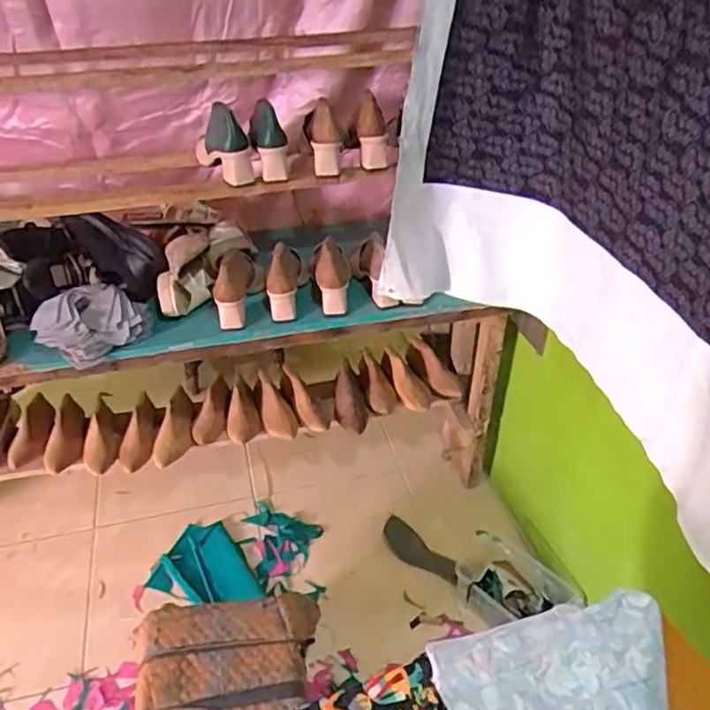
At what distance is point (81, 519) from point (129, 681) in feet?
1.57

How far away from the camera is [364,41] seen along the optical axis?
131.3 centimetres

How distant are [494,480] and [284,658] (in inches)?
31.56

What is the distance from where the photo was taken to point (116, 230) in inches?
50.20

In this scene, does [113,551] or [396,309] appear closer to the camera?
[396,309]

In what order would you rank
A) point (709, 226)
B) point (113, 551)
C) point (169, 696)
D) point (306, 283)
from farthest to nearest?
1. point (113, 551)
2. point (306, 283)
3. point (169, 696)
4. point (709, 226)

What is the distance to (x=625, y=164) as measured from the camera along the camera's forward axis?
100.6cm

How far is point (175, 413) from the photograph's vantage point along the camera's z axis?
1631 millimetres

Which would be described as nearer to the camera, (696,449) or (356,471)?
(696,449)

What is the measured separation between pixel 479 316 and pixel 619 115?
507 mm

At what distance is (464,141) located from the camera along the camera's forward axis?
1.25m

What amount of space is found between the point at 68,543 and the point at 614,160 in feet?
4.94

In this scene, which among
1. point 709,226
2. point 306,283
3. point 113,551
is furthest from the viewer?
point 113,551

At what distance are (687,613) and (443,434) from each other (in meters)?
0.86

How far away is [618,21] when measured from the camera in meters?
1.00

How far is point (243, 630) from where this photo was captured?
1139mm

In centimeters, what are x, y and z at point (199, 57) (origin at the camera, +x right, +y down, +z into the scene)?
(-31.4, -59.9, 130.5)

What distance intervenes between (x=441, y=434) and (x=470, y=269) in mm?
684

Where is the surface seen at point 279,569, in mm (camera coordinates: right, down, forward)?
(-180, 511, 1546)

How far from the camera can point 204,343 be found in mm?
1248

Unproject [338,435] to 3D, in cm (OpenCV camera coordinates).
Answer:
(-4.8, 23.7, 189.4)

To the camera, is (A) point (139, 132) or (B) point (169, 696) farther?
(A) point (139, 132)

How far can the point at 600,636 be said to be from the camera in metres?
0.63
